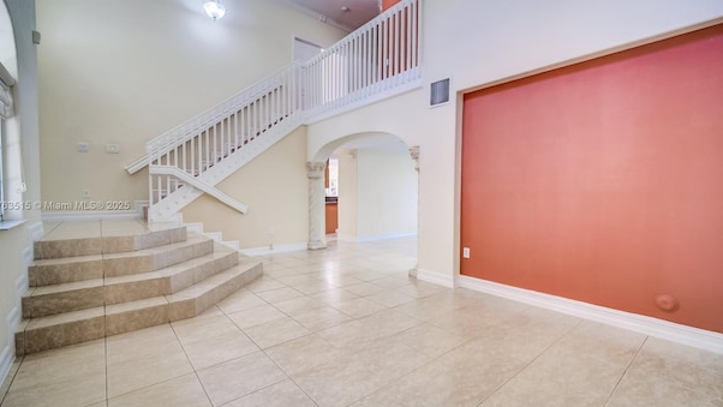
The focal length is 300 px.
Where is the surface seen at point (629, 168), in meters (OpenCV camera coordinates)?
(2.25, -0.29, 2.57)

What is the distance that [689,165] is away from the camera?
2300 millimetres

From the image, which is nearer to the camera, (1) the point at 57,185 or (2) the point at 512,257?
(2) the point at 512,257

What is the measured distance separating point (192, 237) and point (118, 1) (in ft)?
13.1

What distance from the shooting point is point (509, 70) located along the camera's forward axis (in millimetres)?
3112

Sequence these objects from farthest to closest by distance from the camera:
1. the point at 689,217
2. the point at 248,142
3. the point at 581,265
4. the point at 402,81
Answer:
the point at 248,142 → the point at 402,81 → the point at 581,265 → the point at 689,217

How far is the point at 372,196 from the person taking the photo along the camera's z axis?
734 cm

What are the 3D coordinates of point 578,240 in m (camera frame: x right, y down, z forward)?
(2.03, 0.35, 2.85)

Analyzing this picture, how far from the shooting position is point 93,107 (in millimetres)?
4616

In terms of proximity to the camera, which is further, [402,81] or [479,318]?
[402,81]

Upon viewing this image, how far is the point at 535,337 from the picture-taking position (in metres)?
2.41

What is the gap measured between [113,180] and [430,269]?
5001 millimetres

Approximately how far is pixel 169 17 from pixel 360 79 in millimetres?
3494

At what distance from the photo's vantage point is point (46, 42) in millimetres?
4279

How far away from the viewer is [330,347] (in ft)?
7.29

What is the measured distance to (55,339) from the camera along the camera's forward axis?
214 centimetres

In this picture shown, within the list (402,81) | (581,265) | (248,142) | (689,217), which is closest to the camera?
(689,217)

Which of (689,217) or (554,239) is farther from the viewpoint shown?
(554,239)

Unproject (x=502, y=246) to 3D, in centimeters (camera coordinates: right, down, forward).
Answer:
(156, 48, 338)

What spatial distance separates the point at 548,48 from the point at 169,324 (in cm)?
418

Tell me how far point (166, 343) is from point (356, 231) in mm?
5082

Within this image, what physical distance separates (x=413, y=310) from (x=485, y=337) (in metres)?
0.73

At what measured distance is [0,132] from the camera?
2274 mm
